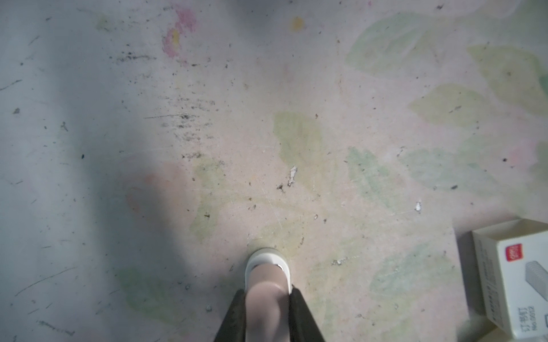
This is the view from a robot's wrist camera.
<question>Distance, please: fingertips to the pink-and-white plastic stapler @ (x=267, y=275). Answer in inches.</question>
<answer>0.4 in from the fingertips.</answer>
